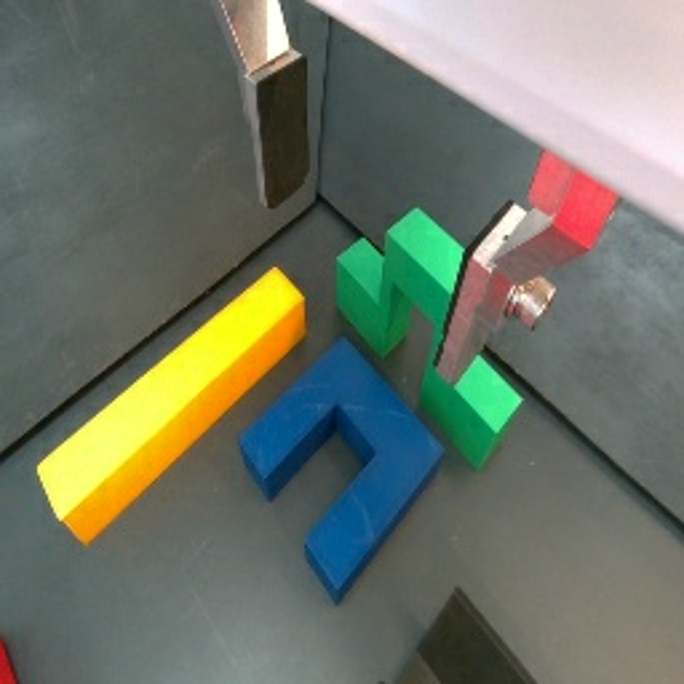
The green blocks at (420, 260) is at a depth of 265 mm.
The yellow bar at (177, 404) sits 287 mm from the camera.
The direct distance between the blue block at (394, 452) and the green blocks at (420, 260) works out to 96 mm.
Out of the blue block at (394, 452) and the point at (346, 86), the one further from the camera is the point at (346, 86).
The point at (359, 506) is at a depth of 263 mm.
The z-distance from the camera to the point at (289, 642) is 255 mm.
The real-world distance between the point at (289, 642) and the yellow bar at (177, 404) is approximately 137 mm.
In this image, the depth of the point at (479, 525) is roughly 288 mm.
